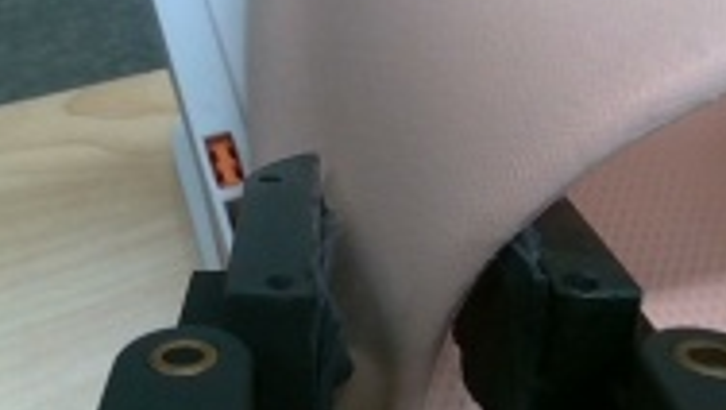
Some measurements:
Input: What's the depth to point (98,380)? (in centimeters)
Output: 29.3
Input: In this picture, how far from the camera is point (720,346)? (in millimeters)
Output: 78
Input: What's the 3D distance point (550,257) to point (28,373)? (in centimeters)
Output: 25.1
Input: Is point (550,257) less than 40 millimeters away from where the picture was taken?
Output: nope
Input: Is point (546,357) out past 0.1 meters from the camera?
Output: nope
